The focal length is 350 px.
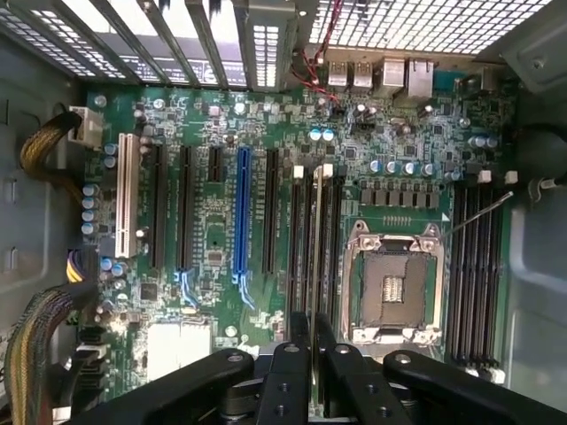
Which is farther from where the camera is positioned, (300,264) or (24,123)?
(300,264)

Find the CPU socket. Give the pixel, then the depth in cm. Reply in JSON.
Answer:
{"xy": [393, 283], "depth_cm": 26.3}

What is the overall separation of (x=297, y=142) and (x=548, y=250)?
7.46 inches

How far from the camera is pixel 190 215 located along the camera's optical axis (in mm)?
253

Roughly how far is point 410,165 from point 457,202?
0.048 meters

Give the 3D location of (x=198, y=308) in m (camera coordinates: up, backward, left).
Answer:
(-0.068, -0.258, 0.062)

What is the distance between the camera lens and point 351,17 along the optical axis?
18.2cm

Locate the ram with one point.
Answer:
(314, 238)

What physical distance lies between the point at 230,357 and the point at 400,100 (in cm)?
21.5

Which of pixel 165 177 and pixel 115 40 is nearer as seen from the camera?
pixel 115 40

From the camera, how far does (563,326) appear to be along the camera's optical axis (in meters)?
0.219

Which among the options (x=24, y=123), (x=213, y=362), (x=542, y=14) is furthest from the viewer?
(x=24, y=123)

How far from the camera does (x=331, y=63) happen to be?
24.0 cm

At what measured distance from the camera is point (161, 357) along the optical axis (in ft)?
0.821

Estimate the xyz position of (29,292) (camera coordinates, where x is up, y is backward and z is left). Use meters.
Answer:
(-0.046, -0.210, 0.154)

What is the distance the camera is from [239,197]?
0.248 meters

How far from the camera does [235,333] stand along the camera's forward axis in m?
0.259

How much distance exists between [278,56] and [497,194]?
192 mm

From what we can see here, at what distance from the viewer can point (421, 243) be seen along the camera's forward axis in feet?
0.852
